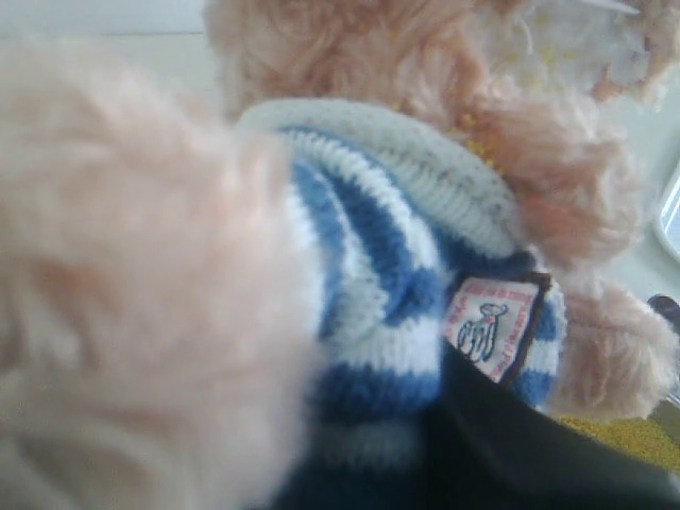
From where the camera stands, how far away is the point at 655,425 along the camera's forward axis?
30.7 centimetres

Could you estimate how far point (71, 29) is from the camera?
1.269 feet

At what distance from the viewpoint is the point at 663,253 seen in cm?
42.6

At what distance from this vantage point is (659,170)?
472 mm

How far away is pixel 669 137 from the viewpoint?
0.50 metres

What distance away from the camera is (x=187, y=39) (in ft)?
1.35

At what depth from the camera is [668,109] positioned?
0.52 metres

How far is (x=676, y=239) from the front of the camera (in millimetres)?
433

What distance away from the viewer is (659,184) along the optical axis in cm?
46.4
